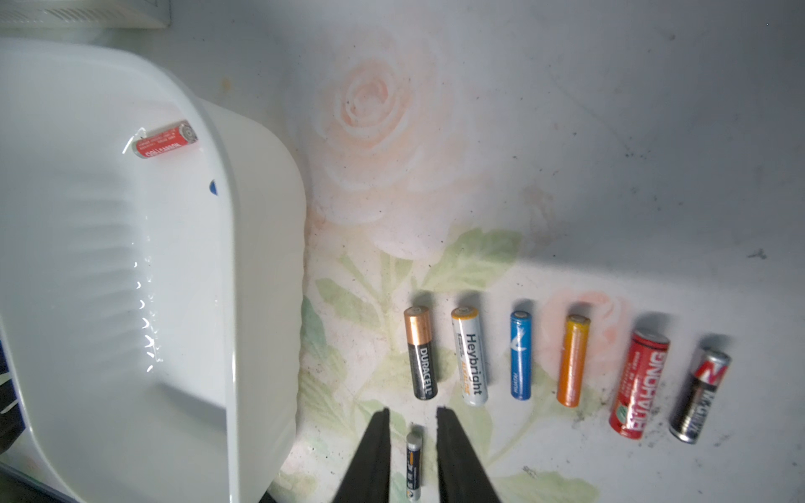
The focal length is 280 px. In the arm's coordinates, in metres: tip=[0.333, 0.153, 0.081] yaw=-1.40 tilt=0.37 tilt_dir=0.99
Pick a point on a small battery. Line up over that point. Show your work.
Small battery: pixel (414, 462)
Where the gripper would land: (439, 327)
Gap right in the picture ≈ -0.012 m
Gap up in the picture ≈ -0.082 m
Picture right, in the arm's axes = (cos(yaw), sin(yaw)) = (cos(-1.40), sin(-1.40)) = (0.170, -0.985)
Picture up, in the arm's axes = (-sin(yaw), cos(yaw)) = (0.985, 0.170)
Move = gap right · picture right + gap up · picture up = -0.012 · (0.170, -0.985) + (-0.082) · (0.985, 0.170) = (-0.083, -0.002) m
New position = tip + move = (0.333, 0.153) + (-0.083, -0.002) = (0.250, 0.151) m
Distance to move = √((-0.083)² + (-0.002)²) = 0.083 m
Already lined up (within 0.02 m)? 0.083 ≥ 0.02, so no
